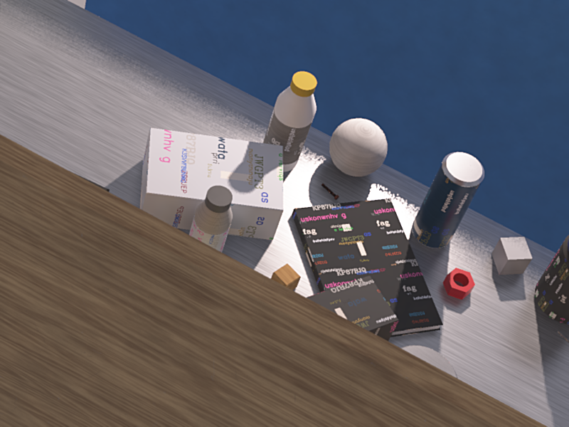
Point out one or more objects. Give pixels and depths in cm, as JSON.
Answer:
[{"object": "bottle", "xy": [292, 118], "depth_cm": 166.9}, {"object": "book", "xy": [365, 251], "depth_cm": 168.3}]

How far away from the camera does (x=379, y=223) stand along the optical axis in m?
1.715

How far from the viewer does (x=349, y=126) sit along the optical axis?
172.8 centimetres

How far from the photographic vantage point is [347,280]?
1650 millimetres

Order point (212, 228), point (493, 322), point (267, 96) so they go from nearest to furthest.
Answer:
point (212, 228) < point (493, 322) < point (267, 96)

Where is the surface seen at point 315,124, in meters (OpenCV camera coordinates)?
(0.052, -0.150, 2.323)

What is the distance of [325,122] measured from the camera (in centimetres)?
230.8

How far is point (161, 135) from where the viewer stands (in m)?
1.660

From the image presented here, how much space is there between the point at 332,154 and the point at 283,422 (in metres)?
0.753

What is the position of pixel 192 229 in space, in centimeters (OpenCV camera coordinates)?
(-10.7, 1.9, 159.6)

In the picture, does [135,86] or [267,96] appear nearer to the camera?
[135,86]

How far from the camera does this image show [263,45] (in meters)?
2.252

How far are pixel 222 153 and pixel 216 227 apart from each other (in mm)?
131

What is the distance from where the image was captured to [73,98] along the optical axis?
174.6 centimetres

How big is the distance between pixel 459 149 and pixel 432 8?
0.270m

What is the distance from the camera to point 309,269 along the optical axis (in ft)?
5.456

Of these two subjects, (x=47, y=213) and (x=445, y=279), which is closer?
(x=47, y=213)

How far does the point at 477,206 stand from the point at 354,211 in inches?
24.12
